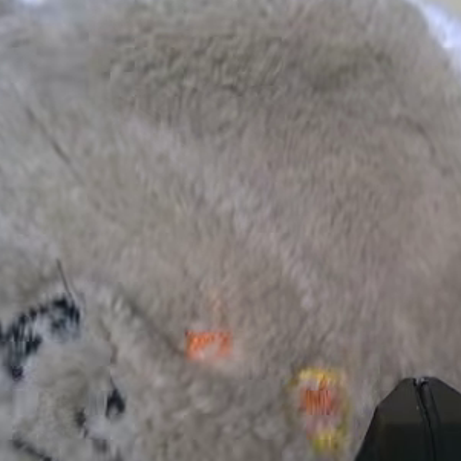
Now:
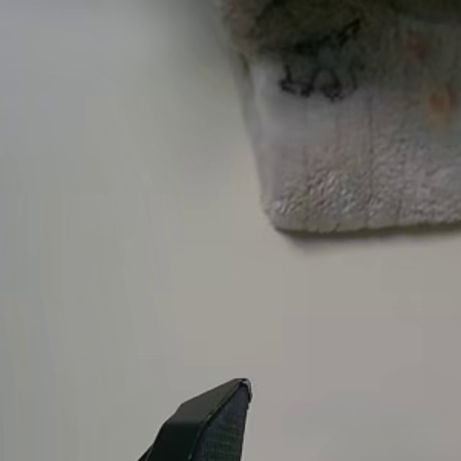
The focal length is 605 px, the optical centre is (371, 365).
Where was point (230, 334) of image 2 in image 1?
out of view
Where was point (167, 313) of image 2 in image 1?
out of view
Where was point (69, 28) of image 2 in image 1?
out of view
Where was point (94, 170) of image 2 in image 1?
out of view
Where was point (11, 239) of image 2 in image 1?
out of view
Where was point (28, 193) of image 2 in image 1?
out of view
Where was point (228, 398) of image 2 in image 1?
on the gripper
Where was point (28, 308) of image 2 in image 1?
out of view
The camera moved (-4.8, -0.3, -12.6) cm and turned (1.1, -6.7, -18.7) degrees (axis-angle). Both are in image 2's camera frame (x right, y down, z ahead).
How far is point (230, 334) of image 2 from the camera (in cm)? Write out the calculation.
Same point in image 1: out of view, so can't triangulate
Depth by eye: about 26.5 cm
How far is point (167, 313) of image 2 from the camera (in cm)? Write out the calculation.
Same point in image 1: out of view, so can't triangulate
Depth by eye: about 26.6 cm
